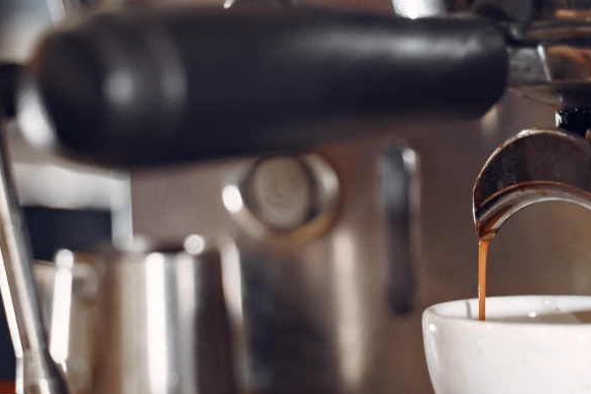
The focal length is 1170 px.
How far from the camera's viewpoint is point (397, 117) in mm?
327

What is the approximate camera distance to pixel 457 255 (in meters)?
0.60

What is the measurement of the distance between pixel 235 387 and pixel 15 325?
0.58 feet

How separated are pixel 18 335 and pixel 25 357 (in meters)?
0.01

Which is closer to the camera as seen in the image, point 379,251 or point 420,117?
point 420,117

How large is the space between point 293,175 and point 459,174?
0.11 m

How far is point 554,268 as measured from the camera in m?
0.55

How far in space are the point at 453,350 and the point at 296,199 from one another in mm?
267

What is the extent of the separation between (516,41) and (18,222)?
26 cm

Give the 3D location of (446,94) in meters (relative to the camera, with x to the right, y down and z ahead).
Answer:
(0.04, -0.03, 0.34)

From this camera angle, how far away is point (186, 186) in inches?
29.5

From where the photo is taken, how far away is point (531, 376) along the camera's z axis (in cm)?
40

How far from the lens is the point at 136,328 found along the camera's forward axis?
66cm

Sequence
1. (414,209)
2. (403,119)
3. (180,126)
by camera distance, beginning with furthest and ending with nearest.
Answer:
(414,209) → (403,119) → (180,126)

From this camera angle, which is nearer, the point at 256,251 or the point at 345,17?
the point at 345,17

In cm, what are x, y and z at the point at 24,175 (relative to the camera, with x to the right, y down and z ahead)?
(-46, -4, 202)

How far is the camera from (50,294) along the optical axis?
708mm

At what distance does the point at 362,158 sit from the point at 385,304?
0.27 ft

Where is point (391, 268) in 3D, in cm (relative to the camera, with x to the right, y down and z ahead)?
(5, 4, 63)

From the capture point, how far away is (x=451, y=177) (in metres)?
0.60

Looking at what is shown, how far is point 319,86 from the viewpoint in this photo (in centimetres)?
30

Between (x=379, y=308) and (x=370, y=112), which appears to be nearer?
(x=370, y=112)

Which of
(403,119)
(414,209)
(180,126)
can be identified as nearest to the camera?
(180,126)
